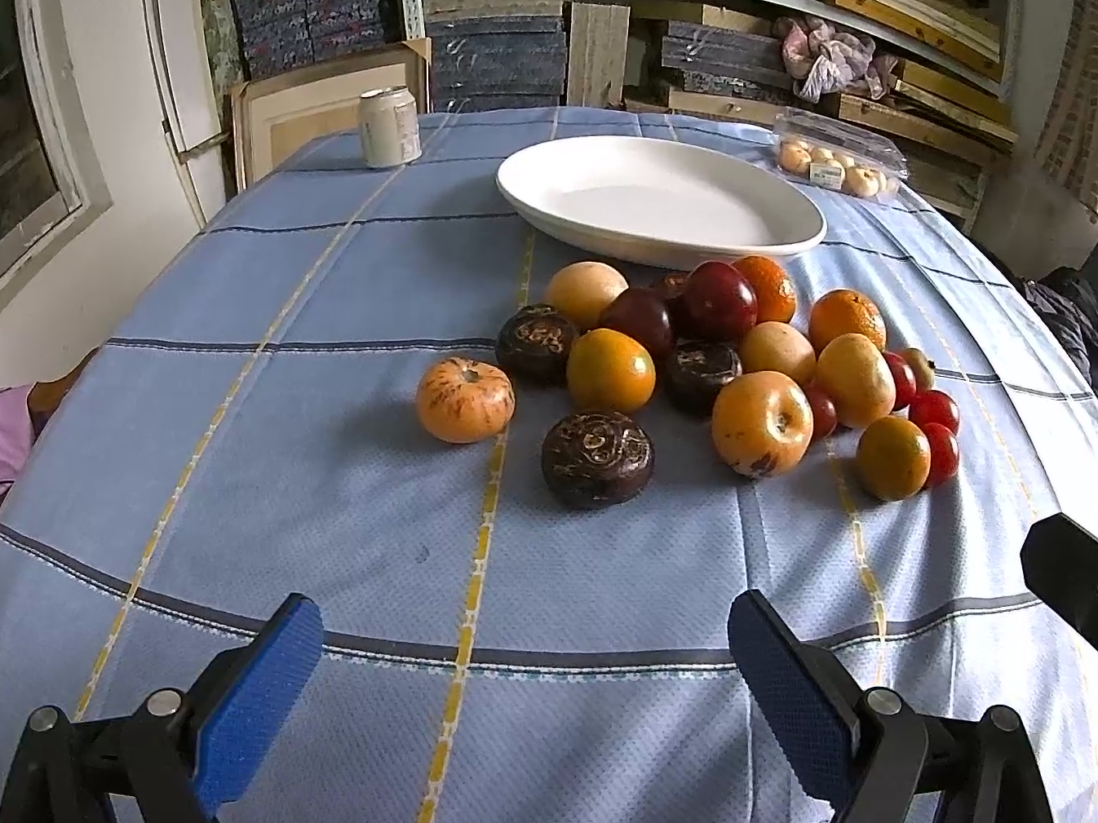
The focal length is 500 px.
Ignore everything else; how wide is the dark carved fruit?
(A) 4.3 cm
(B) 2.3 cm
(A) 4.3 cm
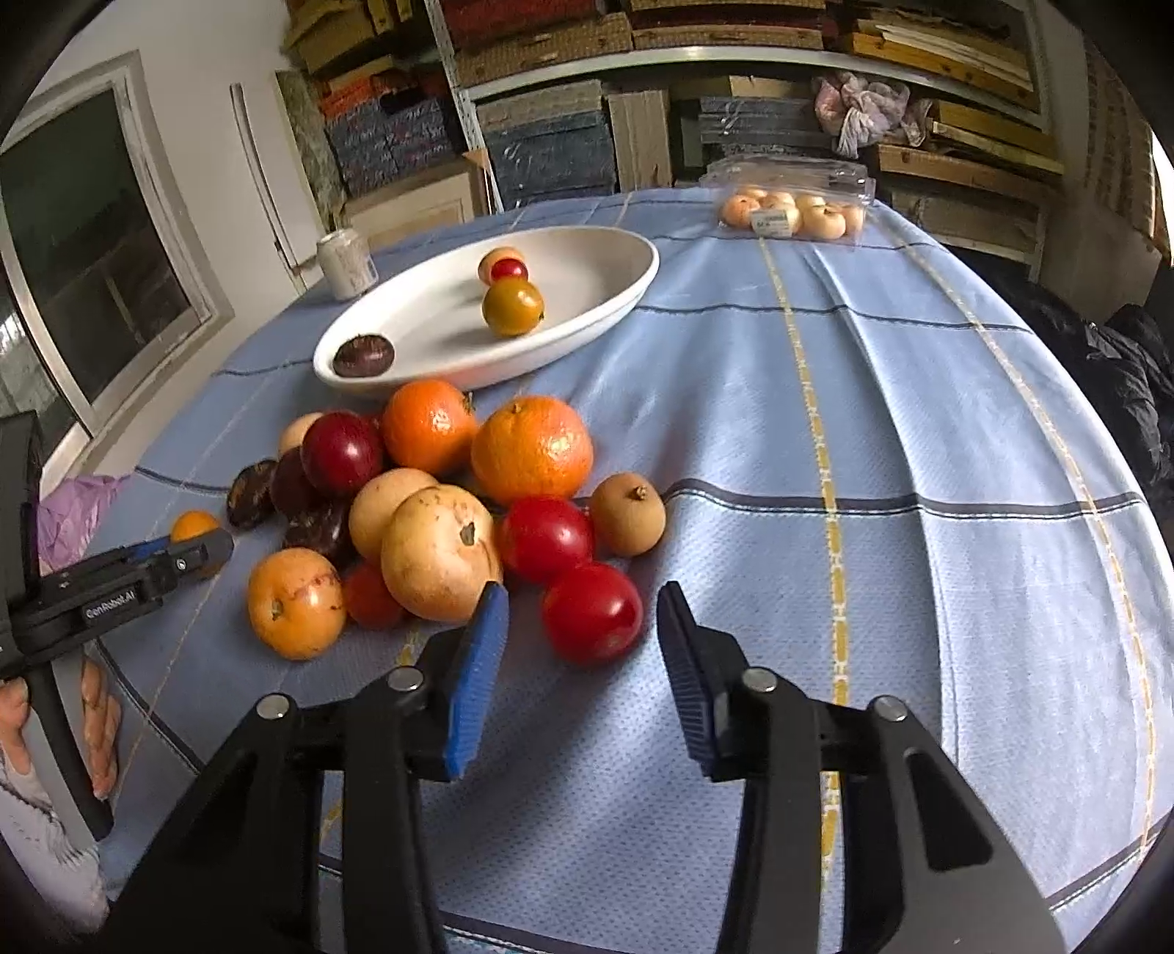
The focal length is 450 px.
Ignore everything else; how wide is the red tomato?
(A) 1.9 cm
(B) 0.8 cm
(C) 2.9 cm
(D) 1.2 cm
(C) 2.9 cm
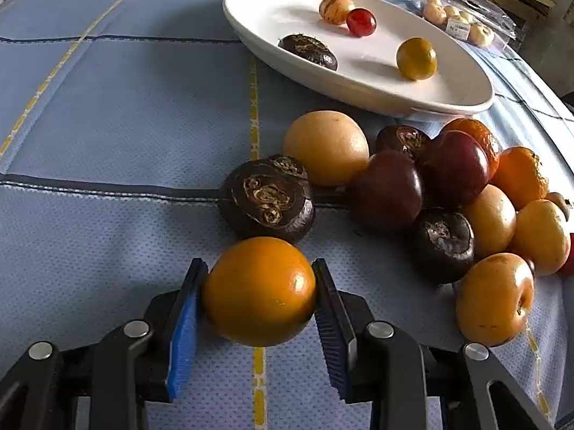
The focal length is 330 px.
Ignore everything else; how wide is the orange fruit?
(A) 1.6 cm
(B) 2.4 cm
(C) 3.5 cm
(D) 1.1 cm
(C) 3.5 cm
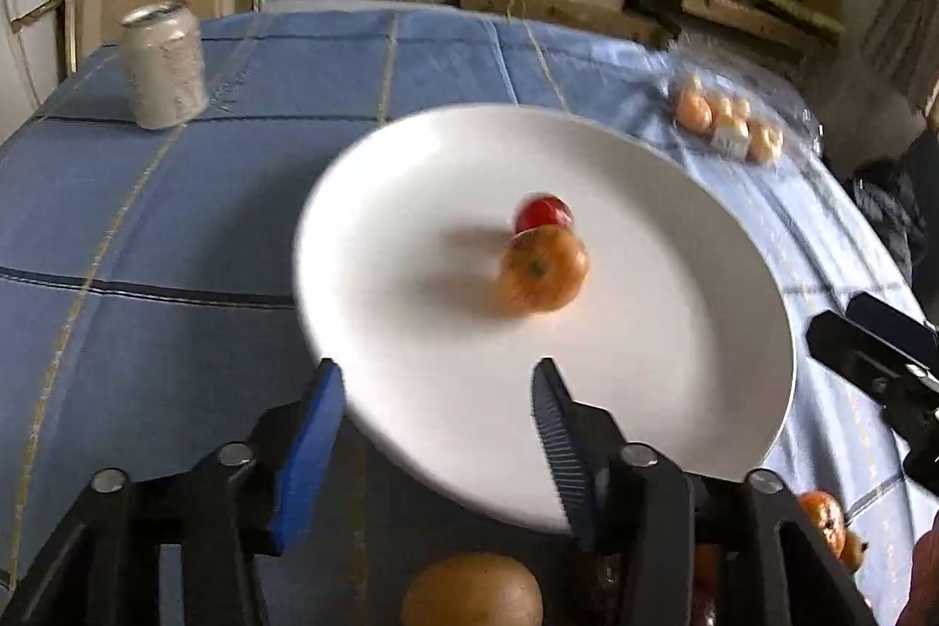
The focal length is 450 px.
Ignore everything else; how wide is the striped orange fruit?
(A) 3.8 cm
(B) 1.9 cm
(A) 3.8 cm
